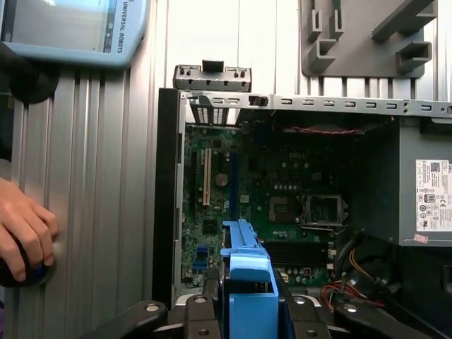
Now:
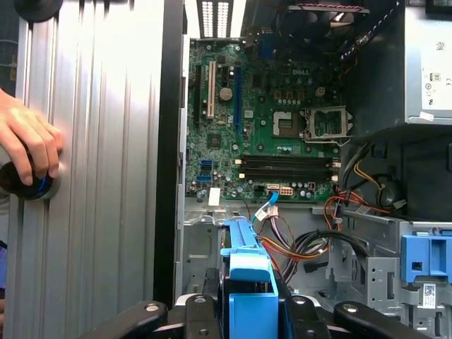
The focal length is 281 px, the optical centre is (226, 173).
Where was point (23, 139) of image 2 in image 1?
[17, 236]
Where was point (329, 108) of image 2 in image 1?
[325, 195]
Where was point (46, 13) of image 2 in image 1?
[42, 94]
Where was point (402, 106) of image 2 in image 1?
[397, 227]
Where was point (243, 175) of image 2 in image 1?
hidden
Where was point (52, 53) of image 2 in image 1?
[47, 134]
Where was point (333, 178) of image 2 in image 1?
[329, 266]
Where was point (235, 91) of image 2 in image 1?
[231, 176]
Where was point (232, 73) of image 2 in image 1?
[227, 159]
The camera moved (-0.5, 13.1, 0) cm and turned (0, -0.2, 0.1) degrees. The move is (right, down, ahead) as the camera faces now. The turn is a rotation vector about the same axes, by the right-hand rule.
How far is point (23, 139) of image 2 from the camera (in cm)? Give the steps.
Same point in image 1: (17, 236)
Lens distortion: small
Corrected for the turn = (17, 236) rotated by (0, 0.2, -0.1) degrees = (19, 236)
Disparity in y = 236 - 139 = 97 px
Pixels from centre = 236 - 173 = 63 px
Depth = (focal length * move down - pixels from centre * move ahead) / disparity = (281 * 13.1 - 63 * 0) / 97 = (3681.1 - 0) / 97 = 3681.1 / 97 = 37.9 cm
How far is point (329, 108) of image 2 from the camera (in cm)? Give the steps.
Same point in image 1: (325, 195)
Lens distortion: small
Corrected for the turn = (325, 195) rotated by (0, 0.2, -0.1) degrees = (326, 195)
Disparity in y = 195 - 108 = 87 px
Pixels from centre = 195 - 173 = 22 px
Depth = (focal length * move down - pixels from centre * move ahead) / disparity = (281 * 13.1 - 22 * 0) / 87 = (3681.1 - 0) / 87 = 3681.1 / 87 = 42.3 cm
